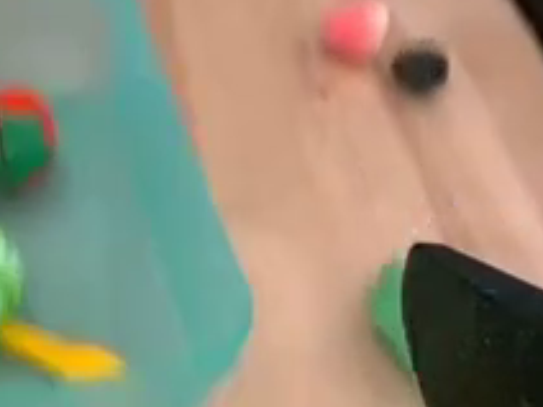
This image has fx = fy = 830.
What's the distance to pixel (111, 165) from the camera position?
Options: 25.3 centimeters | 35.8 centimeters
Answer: 35.8 centimeters
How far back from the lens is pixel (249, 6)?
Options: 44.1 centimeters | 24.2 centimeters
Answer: 44.1 centimeters
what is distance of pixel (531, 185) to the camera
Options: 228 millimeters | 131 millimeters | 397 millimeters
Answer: 397 millimeters
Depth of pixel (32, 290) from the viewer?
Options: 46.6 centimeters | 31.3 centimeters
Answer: 31.3 centimeters
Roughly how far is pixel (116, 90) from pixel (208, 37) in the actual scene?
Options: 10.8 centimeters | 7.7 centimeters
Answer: 7.7 centimeters
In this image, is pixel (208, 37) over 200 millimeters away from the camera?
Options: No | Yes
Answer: Yes
